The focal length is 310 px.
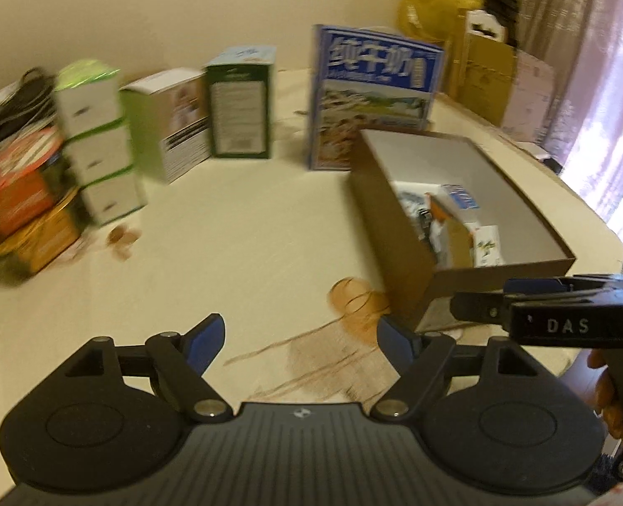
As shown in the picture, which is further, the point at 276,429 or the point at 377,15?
the point at 377,15

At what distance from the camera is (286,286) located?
15.39 inches

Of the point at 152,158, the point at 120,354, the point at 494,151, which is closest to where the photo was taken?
the point at 120,354

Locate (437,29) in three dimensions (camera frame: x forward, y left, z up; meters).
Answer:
(1.050, -0.585, 1.003)

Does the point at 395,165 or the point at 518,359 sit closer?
the point at 518,359

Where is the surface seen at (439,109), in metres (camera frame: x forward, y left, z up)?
(1.017, -0.491, 0.539)

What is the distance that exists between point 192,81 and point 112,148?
196mm

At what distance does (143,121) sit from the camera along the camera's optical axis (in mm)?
447

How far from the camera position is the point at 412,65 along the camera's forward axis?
455 millimetres

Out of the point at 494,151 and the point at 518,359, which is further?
the point at 494,151

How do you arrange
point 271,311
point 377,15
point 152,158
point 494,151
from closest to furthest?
point 271,311
point 152,158
point 494,151
point 377,15

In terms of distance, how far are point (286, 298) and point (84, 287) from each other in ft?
0.949

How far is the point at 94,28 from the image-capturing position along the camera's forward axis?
2.188 ft

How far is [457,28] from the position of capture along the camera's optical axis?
0.962 meters

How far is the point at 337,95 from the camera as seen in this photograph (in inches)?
19.22

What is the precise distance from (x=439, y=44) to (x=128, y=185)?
1448 millimetres

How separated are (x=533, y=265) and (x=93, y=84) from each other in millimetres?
594

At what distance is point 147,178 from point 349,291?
17.45 inches

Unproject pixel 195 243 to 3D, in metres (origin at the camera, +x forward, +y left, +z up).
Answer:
(0.430, 0.168, 0.013)

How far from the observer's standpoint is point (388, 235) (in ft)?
1.254

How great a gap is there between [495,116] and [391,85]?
0.829 m

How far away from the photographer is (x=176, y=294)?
364mm

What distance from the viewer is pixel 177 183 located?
533mm
